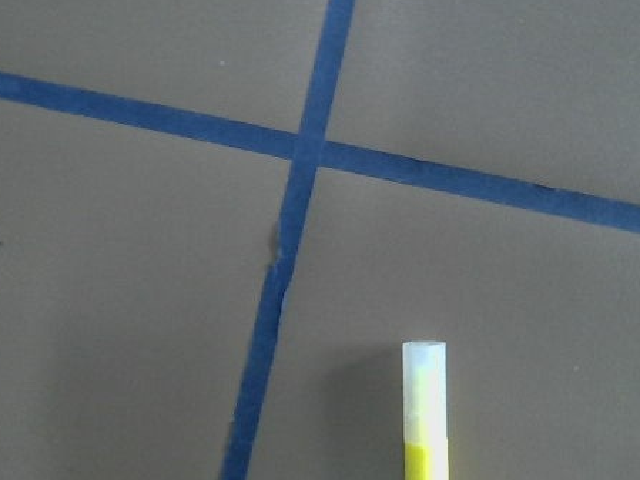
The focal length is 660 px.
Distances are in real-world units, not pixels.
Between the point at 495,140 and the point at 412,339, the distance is 7.6 cm.
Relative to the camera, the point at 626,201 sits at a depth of 22.8 cm.
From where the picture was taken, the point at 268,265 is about 23.7 cm away.
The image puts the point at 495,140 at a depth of 23.3 cm.
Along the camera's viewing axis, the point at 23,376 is 24.2 cm out.
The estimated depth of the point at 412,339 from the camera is 23.1 cm.
